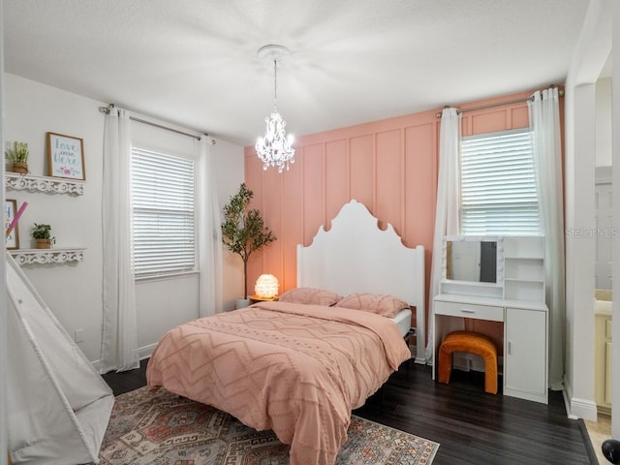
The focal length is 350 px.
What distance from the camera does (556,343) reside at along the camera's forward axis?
124 inches

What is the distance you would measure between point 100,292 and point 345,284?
266 centimetres

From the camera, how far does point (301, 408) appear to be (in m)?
2.05

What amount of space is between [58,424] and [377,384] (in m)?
2.17

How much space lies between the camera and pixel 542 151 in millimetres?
3246

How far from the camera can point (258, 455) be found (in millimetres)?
2225

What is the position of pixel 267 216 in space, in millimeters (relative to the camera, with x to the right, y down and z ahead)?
(-617, -234, 5117)

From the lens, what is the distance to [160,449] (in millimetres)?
2287

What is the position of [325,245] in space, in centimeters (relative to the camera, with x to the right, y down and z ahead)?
(20, 17, 443)

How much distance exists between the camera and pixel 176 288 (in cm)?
436

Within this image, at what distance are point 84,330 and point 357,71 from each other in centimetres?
354

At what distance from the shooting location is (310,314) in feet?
11.0

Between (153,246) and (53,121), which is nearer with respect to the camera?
(53,121)

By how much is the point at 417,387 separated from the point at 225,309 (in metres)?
2.81

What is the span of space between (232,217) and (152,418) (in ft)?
9.09

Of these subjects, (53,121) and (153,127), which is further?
(153,127)

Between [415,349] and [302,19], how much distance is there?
10.9 ft

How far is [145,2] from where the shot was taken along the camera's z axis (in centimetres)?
210

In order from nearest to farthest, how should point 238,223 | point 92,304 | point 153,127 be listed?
1. point 92,304
2. point 153,127
3. point 238,223

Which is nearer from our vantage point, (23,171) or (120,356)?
(23,171)

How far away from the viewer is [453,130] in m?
3.64

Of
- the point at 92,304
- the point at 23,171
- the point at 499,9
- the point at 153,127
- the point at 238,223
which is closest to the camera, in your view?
the point at 499,9

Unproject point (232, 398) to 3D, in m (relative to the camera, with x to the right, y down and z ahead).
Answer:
(-0.51, 1.11, 2.33)
